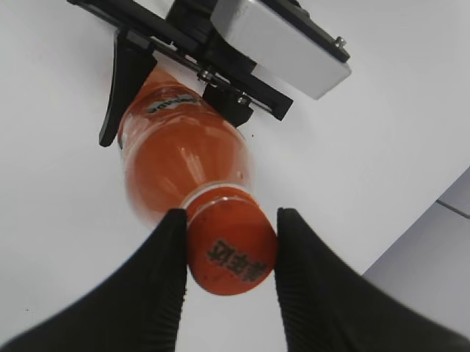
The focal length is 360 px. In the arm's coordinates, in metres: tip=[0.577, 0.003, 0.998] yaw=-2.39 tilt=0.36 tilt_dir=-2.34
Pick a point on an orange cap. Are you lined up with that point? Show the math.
Orange cap: pixel (231, 253)
Where the gripper would land: (233, 237)
Error right in the picture: about -0.006 m
Error up in the picture: about 0.004 m
Picture right, in the arm's axes = (cos(yaw), sin(yaw)) = (cos(-2.39), sin(-2.39)) = (-0.731, -0.683)
Picture up, in the arm's axes = (-sin(yaw), cos(yaw)) = (0.683, -0.731)
Move = error right * picture right + error up * picture up = -0.006 * (-0.731, -0.683) + 0.004 * (0.683, -0.731) = (0.007, 0.001) m
Goal = tip + move = (0.577, 0.003) + (0.007, 0.001) = (0.584, 0.004) m
Distance to move = sqrt(0.007^2 + 0.001^2) = 0.007 m
Lined up (within 0.02 m)? 0.007 < 0.02, so yes
